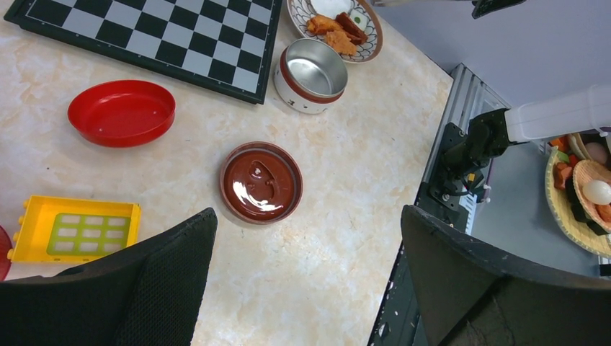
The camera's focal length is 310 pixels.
> Taking the point where the gripper's fingers meet when closed as the origin, give the x, y, z location of the lid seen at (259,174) in cm along the camera axes, x right, y up, z backward.
-7.2, 1.7, -29.0
